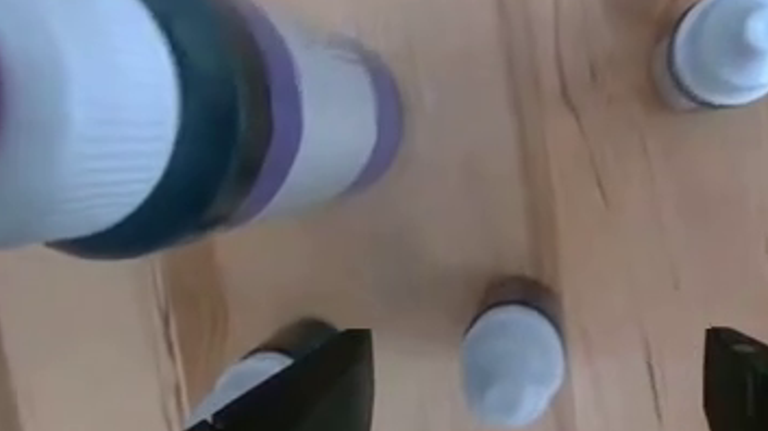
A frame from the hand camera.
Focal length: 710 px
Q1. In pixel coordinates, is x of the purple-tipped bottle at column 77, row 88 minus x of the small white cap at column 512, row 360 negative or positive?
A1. Negative.

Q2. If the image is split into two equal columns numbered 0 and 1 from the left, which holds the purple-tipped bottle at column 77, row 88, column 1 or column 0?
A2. Column 0.

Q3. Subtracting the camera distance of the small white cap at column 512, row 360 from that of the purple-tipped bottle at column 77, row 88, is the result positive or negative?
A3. Negative.

